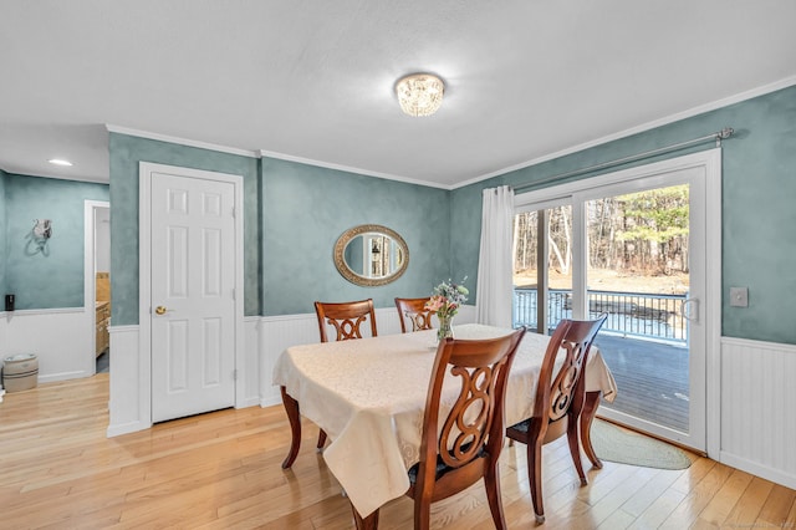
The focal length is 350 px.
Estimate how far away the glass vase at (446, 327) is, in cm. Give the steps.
Endpoints: (439, 317), (439, 342)
Actual span ≈ 16.0 cm
Span in the image = 342 − 317 = 25 px
Distance from the camera = focal length × actual span ÷ span in the image = 350 × 16.0 ÷ 25 = 224.0 cm
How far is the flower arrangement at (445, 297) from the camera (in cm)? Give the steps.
Endpoints: (428, 299), (468, 298)
Actual span ≈ 24.0 cm
Span in the image = √((468 − 428)² + (299 − 298)²) = 40 px
Distance from the camera = focal length × actual span ÷ span in the image = 350 × 24.0 ÷ 40 = 210.0 cm
